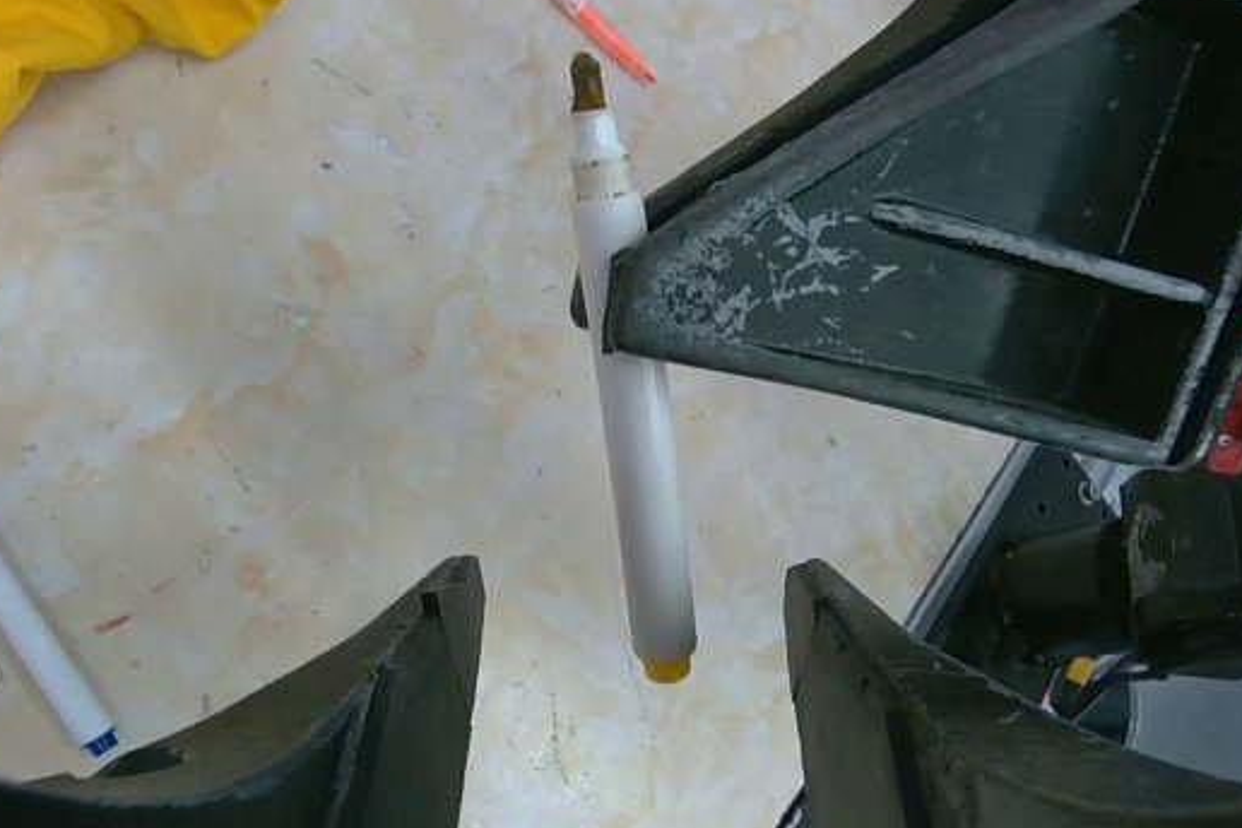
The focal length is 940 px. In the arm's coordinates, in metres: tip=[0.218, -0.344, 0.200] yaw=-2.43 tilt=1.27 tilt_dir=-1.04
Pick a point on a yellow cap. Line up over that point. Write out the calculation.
Yellow cap: at (663, 672)
Spot straight below the gripper: (353, 697)
Gap right in the image: about -0.002 m
Gap up in the image: about -0.016 m (measured parallel to the ground, though from here the point appears above the landing spot)
Image right, in the arm's axes = (cos(yaw), sin(yaw)) = (cos(-2.43), sin(-2.43)) = (-0.757, -0.653)
Image up, in the arm's axes = (-sin(yaw), cos(yaw)) = (0.653, -0.757)
Move = gap right * image right + gap up * image up = -0.002 * (-0.757, -0.653) + (-0.016) * (0.653, -0.757) = (-0.009, 0.013) m
Target = tip + move = (0.218, -0.344) + (-0.009, 0.013) = (0.209, -0.331) m
Distance to move = sqrt((-0.009)^2 + 0.013^2) = 0.016 m
Lined up to begin with (within 0.02 m)? 0.016 < 0.02, so yes
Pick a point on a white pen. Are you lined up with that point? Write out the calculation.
White pen: at (610, 208)
Spot straight below the gripper: (353, 697)
Gap right in the image: about -0.029 m (measured parallel to the ground, though from here the point appears right of the landing spot)
Gap up in the image: about 0.032 m
Image right, in the arm's axes = (cos(yaw), sin(yaw)) = (cos(-2.43), sin(-2.43)) = (-0.757, -0.653)
Image up, in the arm's axes = (-sin(yaw), cos(yaw)) = (0.653, -0.757)
Move = gap right * image right + gap up * image up = -0.029 * (-0.757, -0.653) + 0.032 * (0.653, -0.757) = (0.043, -0.005) m
Target = tip + move = (0.218, -0.344) + (0.043, -0.005) = (0.261, -0.349) m
Distance to move = sqrt(0.043^2 + (-0.005)^2) = 0.043 m
Lined up (within 0.02 m)? 0.043 >= 0.02, so no
